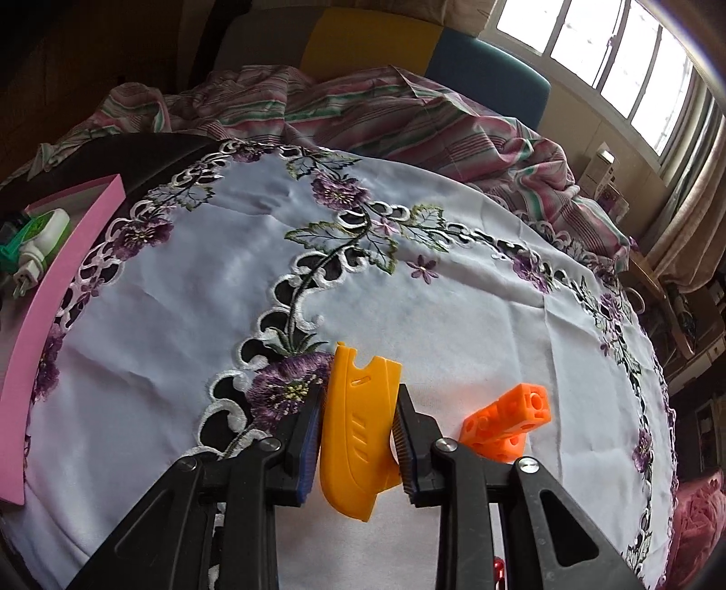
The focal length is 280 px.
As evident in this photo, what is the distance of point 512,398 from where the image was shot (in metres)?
0.12

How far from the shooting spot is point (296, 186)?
0.26m

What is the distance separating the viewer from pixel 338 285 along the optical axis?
19.8 cm

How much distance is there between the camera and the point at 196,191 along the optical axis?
225mm

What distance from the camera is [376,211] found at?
10.38 inches

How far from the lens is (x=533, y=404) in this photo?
0.11 meters

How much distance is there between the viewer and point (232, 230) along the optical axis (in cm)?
20.5

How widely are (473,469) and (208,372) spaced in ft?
0.45

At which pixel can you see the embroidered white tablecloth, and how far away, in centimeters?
[408, 308], 20.2 centimeters

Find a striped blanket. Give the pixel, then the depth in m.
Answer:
(363, 109), 0.441 m

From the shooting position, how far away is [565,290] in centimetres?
28.1

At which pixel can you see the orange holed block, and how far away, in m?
(507,422), 0.114 m

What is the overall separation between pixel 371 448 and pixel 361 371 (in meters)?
0.03

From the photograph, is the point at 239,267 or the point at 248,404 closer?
the point at 248,404

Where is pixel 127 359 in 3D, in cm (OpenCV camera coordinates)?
(-13.7, 2.5, 12.3)

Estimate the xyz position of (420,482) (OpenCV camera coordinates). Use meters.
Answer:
(0.018, 0.046, 0.066)

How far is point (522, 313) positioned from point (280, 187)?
26.8 centimetres

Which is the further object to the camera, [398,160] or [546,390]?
[398,160]

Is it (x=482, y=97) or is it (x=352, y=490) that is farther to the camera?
(x=482, y=97)

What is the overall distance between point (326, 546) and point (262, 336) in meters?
0.12
